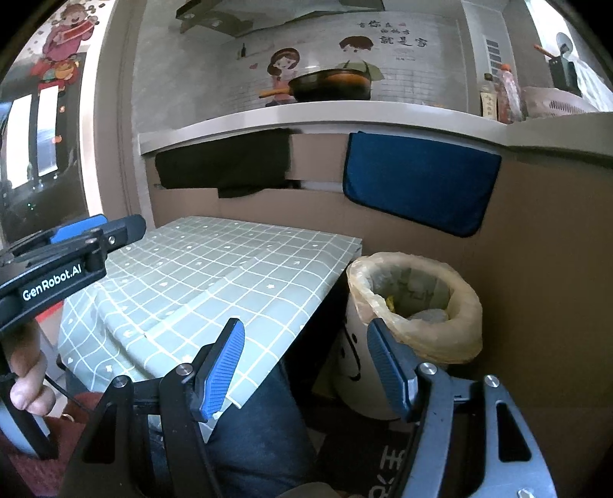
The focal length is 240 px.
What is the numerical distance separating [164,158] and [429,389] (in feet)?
3.496

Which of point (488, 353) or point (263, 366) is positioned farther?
point (488, 353)

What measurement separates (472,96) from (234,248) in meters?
1.081

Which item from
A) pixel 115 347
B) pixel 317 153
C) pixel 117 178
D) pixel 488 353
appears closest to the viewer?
pixel 115 347

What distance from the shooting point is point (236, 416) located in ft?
0.693

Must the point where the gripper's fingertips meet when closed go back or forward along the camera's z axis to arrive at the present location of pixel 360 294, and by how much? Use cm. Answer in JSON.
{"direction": "forward", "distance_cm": 20.4}

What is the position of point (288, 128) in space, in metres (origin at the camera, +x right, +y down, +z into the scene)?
(-0.045, -0.362, 0.578)

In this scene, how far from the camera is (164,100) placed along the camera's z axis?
84.2 centimetres

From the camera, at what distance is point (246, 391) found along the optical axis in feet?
0.753

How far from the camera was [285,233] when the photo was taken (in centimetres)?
64.1

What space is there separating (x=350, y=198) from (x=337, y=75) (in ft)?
1.482

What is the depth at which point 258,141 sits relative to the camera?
60.8 centimetres

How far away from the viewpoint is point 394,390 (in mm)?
73

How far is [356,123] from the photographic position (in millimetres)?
494

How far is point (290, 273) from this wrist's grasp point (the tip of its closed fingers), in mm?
323

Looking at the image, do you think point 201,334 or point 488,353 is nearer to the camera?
point 201,334

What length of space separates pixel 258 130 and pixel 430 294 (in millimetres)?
626

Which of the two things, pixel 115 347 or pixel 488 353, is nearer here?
pixel 115 347

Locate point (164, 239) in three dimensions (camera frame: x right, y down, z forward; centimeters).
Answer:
(-41.9, -5.8, 61.3)

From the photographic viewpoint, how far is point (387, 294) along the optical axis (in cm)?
45.0

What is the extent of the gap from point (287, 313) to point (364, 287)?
123mm

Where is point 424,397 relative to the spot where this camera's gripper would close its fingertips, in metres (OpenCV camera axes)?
(0.040, 0.011, -0.067)

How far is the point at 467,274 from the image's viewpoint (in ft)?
1.716

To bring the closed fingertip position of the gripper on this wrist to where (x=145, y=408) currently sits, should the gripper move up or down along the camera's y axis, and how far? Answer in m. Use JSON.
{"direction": "down", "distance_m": 0.017}

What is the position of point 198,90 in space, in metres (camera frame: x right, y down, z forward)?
(-0.614, -0.976, 1.003)

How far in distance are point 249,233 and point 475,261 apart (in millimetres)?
622

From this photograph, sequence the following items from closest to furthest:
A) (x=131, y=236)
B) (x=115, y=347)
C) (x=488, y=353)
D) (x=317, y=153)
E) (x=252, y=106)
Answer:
(x=131, y=236)
(x=115, y=347)
(x=488, y=353)
(x=317, y=153)
(x=252, y=106)
